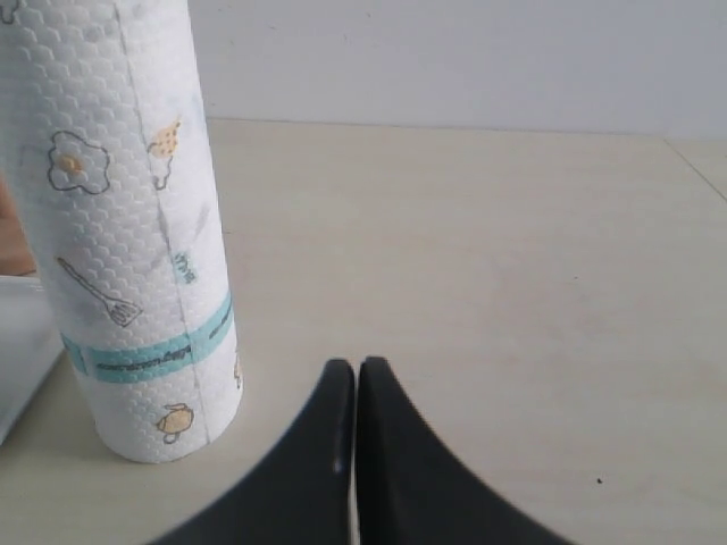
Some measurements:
(1) Give the pixel coordinates of the roll.
Solution: (124, 217)
(2) Say how far pixel (356, 407) is from pixel (653, 274). A rough figure will do.
Solution: About 42 centimeters.
